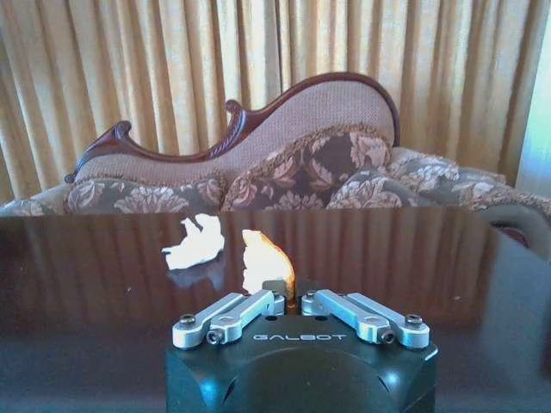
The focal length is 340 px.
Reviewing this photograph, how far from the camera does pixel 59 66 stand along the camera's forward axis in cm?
208.2

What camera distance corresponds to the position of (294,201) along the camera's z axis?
1.42 m

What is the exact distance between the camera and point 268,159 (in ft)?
4.86

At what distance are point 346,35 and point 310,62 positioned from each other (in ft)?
0.85

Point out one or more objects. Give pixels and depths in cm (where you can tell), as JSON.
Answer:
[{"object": "white scrap", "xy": [195, 243], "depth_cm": 39.0}, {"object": "yellowish scrap", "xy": [267, 261]}]

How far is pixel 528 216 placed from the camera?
85.1cm

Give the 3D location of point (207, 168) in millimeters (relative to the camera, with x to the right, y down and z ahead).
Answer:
(-319, -201, 1684)

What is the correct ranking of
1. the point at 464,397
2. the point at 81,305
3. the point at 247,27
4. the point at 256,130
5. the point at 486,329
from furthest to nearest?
the point at 247,27
the point at 256,130
the point at 81,305
the point at 486,329
the point at 464,397

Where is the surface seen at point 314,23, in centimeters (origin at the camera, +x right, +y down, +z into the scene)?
(26.1, -112.6, 203.6)

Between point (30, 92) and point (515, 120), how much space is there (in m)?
3.11

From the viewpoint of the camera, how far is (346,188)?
3.728 ft

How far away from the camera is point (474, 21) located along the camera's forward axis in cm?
197.7

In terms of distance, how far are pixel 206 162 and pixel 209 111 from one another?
1.983 feet

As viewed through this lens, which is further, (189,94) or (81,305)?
(189,94)

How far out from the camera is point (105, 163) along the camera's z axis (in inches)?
65.73

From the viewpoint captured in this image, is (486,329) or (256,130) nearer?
(486,329)

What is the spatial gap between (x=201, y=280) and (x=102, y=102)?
2.21m

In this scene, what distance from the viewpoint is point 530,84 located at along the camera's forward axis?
2057 millimetres
